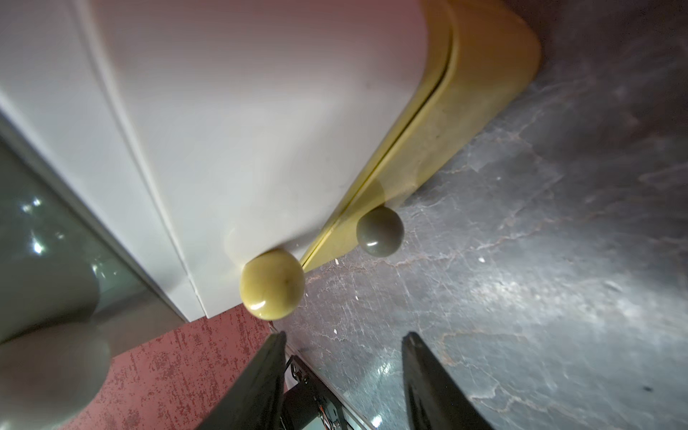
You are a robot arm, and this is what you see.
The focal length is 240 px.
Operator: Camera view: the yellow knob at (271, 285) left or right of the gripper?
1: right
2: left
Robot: 2
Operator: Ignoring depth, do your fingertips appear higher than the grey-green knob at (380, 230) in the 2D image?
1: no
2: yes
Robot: 1
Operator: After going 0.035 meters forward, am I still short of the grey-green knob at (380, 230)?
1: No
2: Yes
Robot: 2
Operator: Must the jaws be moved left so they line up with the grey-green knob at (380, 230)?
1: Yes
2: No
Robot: 2
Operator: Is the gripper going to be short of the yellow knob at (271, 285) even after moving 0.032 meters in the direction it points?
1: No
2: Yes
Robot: 1
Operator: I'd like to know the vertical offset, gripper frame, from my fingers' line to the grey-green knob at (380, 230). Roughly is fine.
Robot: 0.02 meters up
